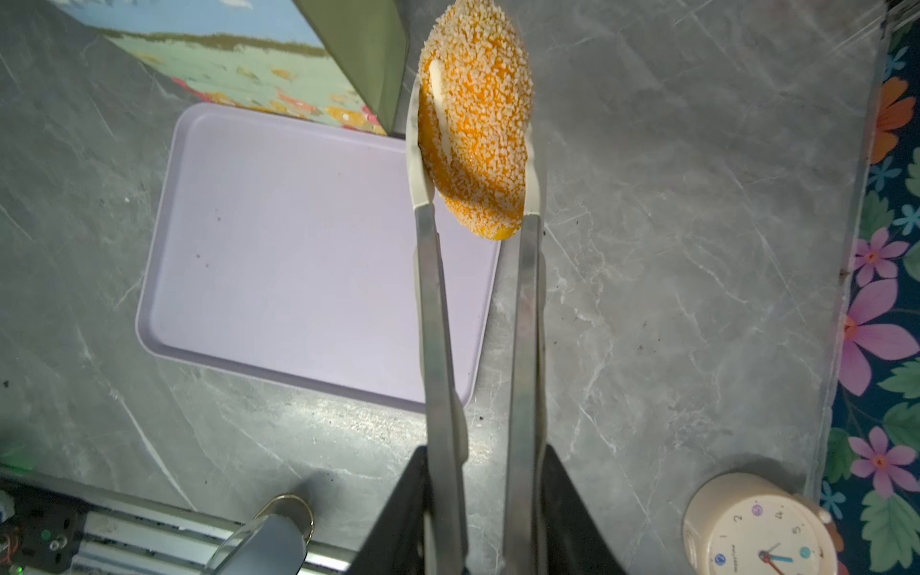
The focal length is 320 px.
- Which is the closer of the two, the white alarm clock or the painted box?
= painted box
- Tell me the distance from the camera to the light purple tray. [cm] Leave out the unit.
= 36.3
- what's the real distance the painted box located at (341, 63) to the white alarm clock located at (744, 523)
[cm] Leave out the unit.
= 52.1
